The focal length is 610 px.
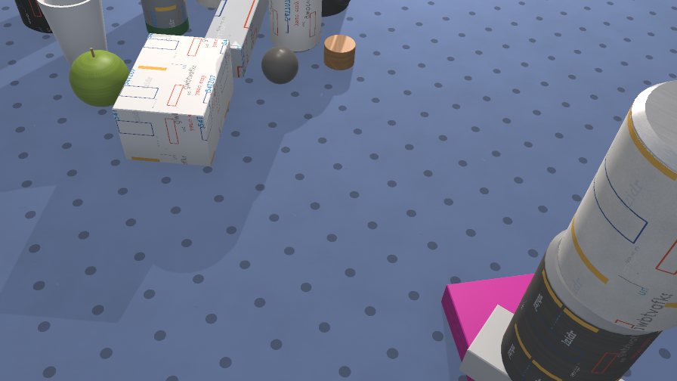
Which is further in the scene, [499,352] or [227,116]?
[227,116]

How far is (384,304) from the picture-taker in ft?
1.683

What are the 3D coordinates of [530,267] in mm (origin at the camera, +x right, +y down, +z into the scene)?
(174, 69, 547)

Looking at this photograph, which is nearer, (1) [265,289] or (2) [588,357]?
(2) [588,357]

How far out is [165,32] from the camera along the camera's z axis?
2.463ft

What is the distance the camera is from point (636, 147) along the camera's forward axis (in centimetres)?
25.7

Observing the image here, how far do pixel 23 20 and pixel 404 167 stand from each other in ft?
1.663

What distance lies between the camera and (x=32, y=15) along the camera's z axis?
729 millimetres

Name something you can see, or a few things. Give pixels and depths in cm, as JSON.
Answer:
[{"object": "box", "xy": [175, 100], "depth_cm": 57.6}, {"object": "ball", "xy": [279, 65], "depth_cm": 67.6}, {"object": "cylinder", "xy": [339, 52], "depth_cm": 71.2}]

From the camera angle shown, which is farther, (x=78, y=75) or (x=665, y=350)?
(x=78, y=75)

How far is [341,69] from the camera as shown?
0.730m

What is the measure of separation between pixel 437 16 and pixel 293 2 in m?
0.229

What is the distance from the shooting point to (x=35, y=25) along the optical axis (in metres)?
0.739

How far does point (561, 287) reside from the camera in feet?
1.086

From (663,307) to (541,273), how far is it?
7.0 centimetres

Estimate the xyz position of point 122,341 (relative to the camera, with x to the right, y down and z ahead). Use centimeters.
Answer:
(-17.0, 11.9, 47.8)

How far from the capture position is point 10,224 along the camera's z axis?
21.66 inches

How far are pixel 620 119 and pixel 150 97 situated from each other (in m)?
0.516
